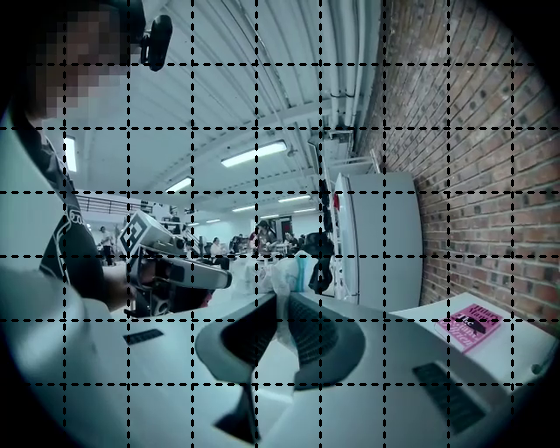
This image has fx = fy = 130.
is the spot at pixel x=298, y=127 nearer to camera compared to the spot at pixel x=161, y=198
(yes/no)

yes

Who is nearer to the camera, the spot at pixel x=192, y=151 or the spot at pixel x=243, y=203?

the spot at pixel x=192, y=151

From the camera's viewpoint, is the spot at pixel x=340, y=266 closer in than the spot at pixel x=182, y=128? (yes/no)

yes

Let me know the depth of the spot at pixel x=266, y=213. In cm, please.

~459 cm

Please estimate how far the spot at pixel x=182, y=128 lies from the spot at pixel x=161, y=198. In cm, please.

~278 cm

